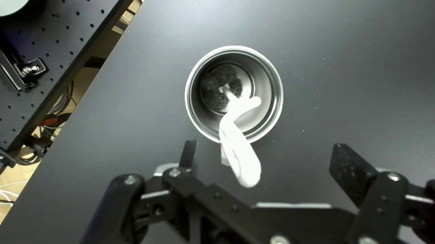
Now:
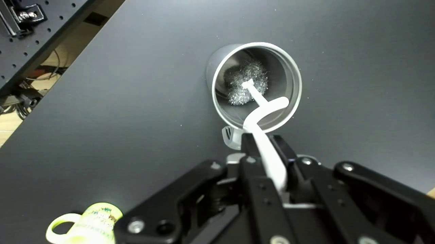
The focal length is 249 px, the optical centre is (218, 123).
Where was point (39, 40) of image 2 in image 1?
[44, 90]
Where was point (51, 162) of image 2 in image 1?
[64, 207]
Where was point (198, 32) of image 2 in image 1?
[192, 59]
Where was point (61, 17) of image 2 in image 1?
[61, 66]
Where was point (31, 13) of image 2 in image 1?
[34, 67]
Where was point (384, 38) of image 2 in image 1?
[386, 34]
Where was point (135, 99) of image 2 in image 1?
[138, 134]
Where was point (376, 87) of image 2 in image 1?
[388, 86]
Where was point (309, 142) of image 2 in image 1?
[326, 154]
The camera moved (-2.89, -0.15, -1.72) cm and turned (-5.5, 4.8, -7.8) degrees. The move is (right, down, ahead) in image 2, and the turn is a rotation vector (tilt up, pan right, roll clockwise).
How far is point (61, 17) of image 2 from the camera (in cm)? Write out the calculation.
Same point in image 1: (61, 66)
Lens distortion: small
Without the rotation = (61, 66) rotated by (5.5, -4.8, 7.8) degrees = (36, 11)
Disparity in x = 36 − 61 = -25 px
Pixels from centre = 36 − 218 = -182 px
Depth = (focal length × move right − pixels from centre × move ahead) / disparity = (249 × (-2.89) − (-182) × (-1.72)) / (-25) = (-719.61 − 313.04) / (-25) = -1032.65 / (-25) = 41.3 cm
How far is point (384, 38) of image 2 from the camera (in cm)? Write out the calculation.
Same point in image 1: (386, 34)
Lens distortion: small
Without the rotation = (386, 34) rotated by (5.5, -4.8, 7.8) degrees = (374, 34)
Disparity in x = 374 − 384 = -10 px
Pixels from centre = 374 − 218 = 156 px
Depth = (focal length × move right − pixels from centre × move ahead) / disparity = (249 × (-2.89) − 156 × (-1.72)) / (-10) = (-719.61 − (-268.32)) / (-10) = -451.29 / (-10) = 45.1 cm
